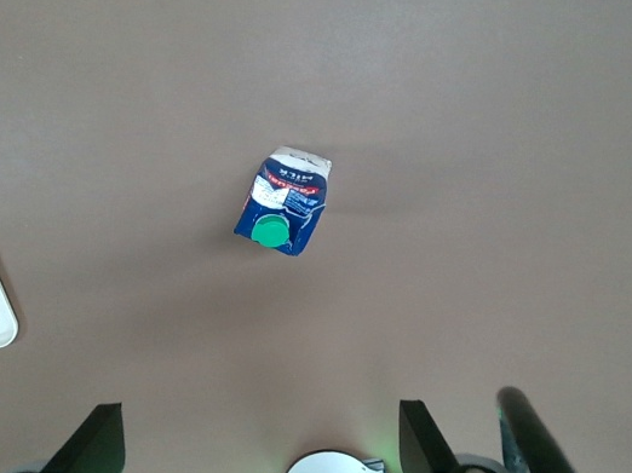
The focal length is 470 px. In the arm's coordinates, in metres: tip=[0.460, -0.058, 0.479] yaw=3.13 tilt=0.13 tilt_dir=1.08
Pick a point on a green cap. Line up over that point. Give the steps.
Green cap: pixel (269, 231)
Going straight down, the gripper lands at: (296, 229)
Offset right in the picture ≈ -0.025 m
Offset up in the picture ≈ 0.000 m
Picture right, in the arm's axes = (cos(yaw), sin(yaw)) = (cos(3.13), sin(3.13)) = (-1.000, 0.012)
Picture up, in the arm's axes = (-sin(yaw), cos(yaw)) = (-0.012, -1.000)
Move = offset right × picture right + offset up × picture up = -0.025 × (-1.000, 0.012) + 0.000 × (-0.012, -1.000) = (0.025, 0.000) m
Target = tip + move = (0.460, -0.058) + (0.025, 0.000) = (0.485, -0.058) m
Length of the move = √(0.025² + 0.000²) = 0.025 m
Lined up to begin with (within 0.02 m)? 0.025 ≥ 0.02, so no
